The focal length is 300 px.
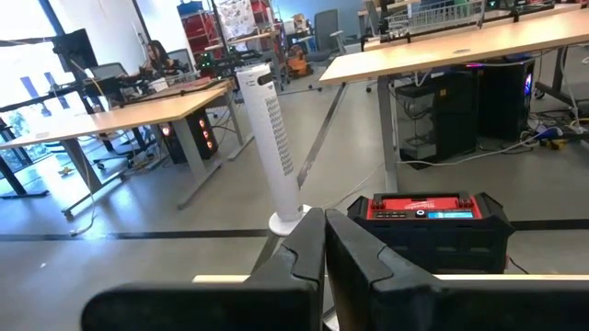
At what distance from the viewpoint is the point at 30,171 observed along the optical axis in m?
4.056

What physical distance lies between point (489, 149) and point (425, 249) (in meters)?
1.400

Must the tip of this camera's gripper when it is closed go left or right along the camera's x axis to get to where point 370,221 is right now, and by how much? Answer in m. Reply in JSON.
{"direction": "right", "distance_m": 0.247}

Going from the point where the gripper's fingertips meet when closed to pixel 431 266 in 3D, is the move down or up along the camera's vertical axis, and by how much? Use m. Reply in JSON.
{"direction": "down", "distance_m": 0.329}

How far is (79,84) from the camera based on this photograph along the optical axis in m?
3.050

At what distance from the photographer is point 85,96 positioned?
3070mm

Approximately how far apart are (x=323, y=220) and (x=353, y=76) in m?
1.422

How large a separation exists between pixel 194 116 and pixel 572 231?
9.281 ft

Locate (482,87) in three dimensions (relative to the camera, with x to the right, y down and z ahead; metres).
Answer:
(1.283, -0.556, 2.043)

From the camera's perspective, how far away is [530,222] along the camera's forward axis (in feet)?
4.600

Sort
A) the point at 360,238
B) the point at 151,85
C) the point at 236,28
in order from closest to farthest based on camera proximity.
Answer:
1. the point at 360,238
2. the point at 151,85
3. the point at 236,28

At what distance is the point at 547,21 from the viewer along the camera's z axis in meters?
1.472

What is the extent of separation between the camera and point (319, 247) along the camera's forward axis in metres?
0.073

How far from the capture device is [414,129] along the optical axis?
2011 mm

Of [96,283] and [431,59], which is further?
[96,283]

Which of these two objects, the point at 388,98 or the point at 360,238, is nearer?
the point at 360,238

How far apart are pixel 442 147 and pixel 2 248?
3.599m

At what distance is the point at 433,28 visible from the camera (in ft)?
6.337

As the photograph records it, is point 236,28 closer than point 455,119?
No

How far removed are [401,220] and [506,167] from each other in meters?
1.248

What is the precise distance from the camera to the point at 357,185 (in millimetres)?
2027

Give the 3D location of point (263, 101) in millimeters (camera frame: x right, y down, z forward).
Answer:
(-162, -323, 1446)

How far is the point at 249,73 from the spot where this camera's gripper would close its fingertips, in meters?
1.365

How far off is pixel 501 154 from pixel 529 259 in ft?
3.112

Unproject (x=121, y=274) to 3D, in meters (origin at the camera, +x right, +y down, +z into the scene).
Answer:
(-1.085, 0.659, 1.828)

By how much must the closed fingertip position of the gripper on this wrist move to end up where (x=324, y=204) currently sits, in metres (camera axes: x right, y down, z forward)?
(0.164, 0.215, 1.807)

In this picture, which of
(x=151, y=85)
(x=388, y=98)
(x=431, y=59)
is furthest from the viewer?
(x=151, y=85)
